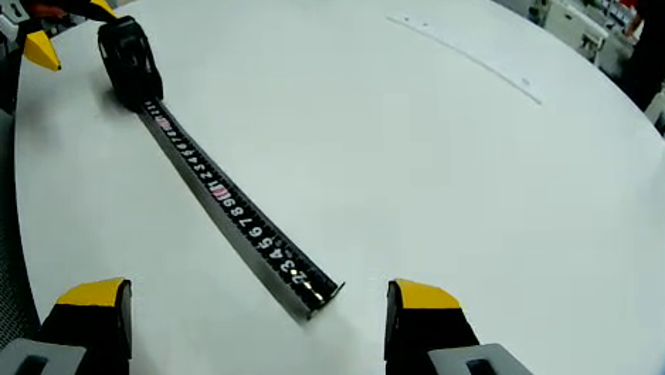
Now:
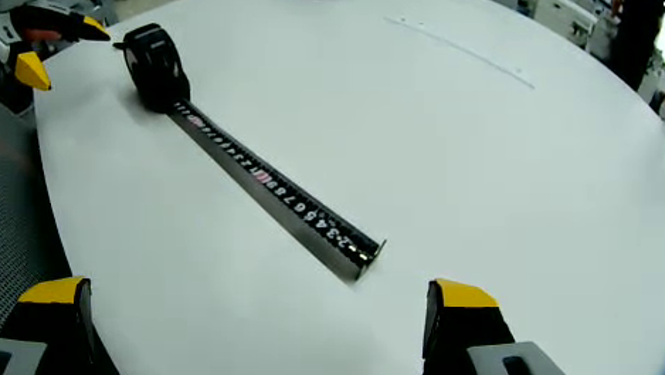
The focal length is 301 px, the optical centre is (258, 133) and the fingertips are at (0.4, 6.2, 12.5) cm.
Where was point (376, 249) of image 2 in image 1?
[333, 290]
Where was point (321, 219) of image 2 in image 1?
[277, 248]
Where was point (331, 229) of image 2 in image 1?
[286, 261]
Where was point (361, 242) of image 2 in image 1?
[317, 280]
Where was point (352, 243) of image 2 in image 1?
[308, 280]
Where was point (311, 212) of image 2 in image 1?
[267, 238]
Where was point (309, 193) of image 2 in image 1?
[268, 217]
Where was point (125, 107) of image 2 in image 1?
[99, 102]
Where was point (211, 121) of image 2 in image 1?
[179, 124]
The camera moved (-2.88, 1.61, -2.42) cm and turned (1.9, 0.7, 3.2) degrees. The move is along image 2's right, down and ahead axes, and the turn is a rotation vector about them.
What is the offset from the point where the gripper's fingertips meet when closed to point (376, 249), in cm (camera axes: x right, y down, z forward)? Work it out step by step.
In image 1: (333, 290)
Lens distortion: too large to triangulate
Depth ≈ 16.9 cm
Right of the camera ≈ 7.4 cm
Down from the camera ≈ 7.3 cm
From the fingertips = (right, down, depth) - fingertips = (7.4, 7.3, 16.9) - (0.4, 6.2, 12.5) = (7.0, 1.1, 4.4) cm
Would closing now pinch that exact spot? no
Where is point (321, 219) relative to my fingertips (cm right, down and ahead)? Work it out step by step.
In image 1: (277, 248)
Lens distortion: small
Corrected for the turn = (277, 248) rotated by (-1.9, -0.7, -3.2) degrees = (280, 258)
Parallax in x = 280 - 321 = -41 px
Pixels from centre = 280 - 258 = 22 px
Depth = (focal length × move right - pixels from centre × move ahead) / parallax = (301 × (-2.88) - 22 × (-2.42)) / (-41) = (-866.88 - (-53.24)) / (-41) = -813.64 / (-41) = 19.8 cm
Right of the camera ≈ 4.3 cm
Down from the camera ≈ 5.9 cm
From the fingertips = (right, down, depth) - fingertips = (4.3, 5.9, 19.8) - (0.4, 6.2, 12.5) = (3.9, -0.3, 7.3) cm
Would closing now pinch that exact spot? no
